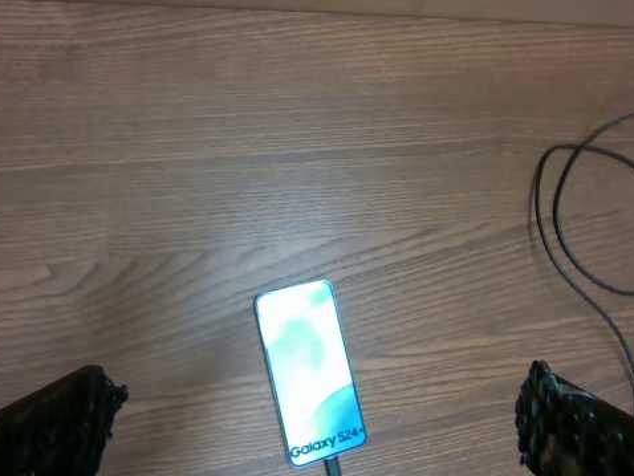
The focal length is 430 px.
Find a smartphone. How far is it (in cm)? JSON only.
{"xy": [322, 424], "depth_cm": 39.4}
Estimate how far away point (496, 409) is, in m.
0.450
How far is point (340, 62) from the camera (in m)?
0.474
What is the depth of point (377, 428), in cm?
41.5
